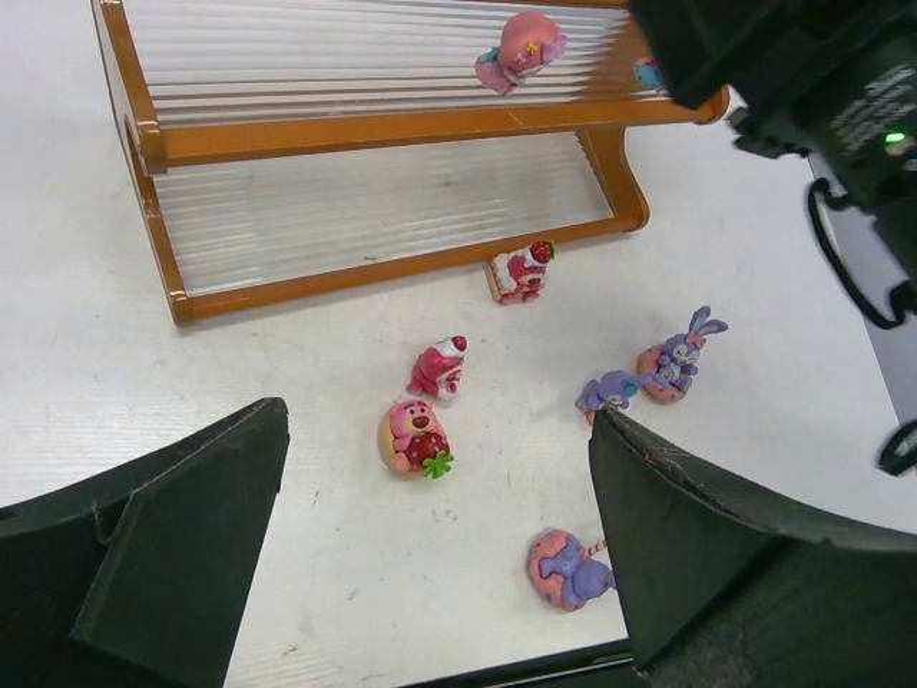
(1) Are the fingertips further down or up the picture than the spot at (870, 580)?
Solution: Up.
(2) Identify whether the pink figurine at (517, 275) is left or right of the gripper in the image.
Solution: Right.
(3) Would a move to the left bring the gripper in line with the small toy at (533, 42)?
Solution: No.
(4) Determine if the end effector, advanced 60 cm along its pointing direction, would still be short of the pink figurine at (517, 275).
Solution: No.
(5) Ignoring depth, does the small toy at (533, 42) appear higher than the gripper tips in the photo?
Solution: Yes.
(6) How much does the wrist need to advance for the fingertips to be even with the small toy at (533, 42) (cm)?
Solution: 31.5 cm.
